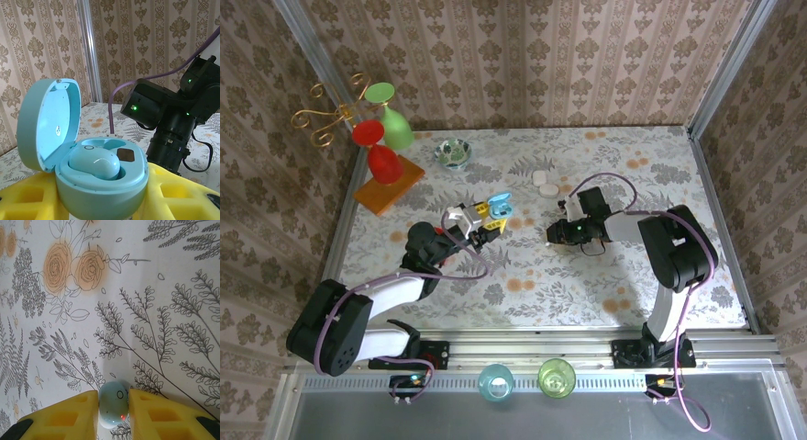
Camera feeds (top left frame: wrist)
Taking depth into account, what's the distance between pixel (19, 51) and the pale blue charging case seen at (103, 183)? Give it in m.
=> 0.626 m
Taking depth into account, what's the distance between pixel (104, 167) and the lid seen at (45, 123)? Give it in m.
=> 0.034 m
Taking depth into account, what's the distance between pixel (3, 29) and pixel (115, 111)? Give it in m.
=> 0.485 m
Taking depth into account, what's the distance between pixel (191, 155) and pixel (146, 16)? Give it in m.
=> 0.530 m
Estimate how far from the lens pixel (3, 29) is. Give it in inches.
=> 20.4 in
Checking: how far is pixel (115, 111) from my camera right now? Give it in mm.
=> 754 mm
